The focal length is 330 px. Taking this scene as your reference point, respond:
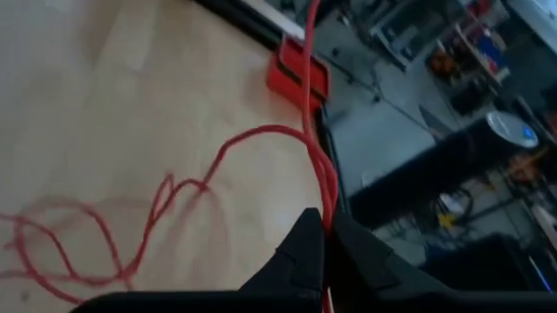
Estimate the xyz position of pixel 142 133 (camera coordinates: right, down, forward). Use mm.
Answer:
(-142, -24, 352)

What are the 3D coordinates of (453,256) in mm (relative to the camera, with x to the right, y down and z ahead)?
(997, 569, 1801)

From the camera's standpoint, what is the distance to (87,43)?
1.219ft

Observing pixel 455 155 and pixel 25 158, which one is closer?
pixel 25 158

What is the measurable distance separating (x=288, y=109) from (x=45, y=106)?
348mm

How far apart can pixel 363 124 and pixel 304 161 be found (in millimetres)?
2331

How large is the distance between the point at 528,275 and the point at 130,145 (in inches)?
75.99

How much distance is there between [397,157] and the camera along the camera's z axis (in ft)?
9.230

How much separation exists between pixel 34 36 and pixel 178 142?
0.555ft

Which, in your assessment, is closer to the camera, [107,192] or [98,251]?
[98,251]

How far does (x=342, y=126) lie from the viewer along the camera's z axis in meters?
2.462

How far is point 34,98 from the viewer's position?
30.0 cm

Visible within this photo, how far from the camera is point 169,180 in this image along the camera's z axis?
1.119 feet

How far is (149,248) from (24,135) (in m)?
0.138

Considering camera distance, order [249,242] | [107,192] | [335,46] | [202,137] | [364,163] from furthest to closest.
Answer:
[335,46] → [364,163] → [202,137] → [249,242] → [107,192]

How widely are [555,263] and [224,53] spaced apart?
2144 mm

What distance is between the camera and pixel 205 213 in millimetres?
347

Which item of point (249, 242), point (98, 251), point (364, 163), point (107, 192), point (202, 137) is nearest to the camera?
point (98, 251)

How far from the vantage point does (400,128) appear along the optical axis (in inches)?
128.04

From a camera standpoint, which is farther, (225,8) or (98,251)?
(225,8)

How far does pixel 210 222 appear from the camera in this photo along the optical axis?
13.61 inches

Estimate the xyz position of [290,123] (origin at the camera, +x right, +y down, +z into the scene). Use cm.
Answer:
(2.0, -5.4, 54.4)

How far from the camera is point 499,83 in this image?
4251mm
